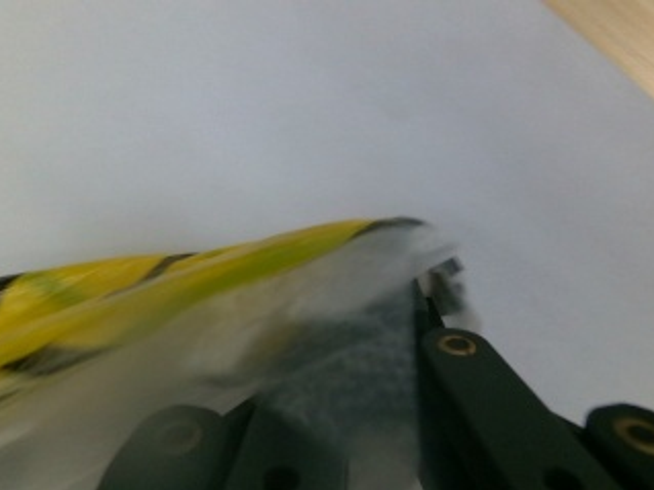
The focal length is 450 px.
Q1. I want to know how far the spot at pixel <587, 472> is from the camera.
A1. 4.7 cm

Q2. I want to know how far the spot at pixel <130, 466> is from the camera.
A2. 5.0 cm

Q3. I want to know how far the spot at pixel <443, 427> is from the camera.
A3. 6.1 cm

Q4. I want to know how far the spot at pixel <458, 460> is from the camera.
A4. 5.9 cm

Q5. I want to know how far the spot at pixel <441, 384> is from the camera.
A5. 6.2 cm

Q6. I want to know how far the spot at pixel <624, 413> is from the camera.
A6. 5.7 cm

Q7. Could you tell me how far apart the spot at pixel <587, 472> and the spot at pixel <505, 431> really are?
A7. 0.9 cm

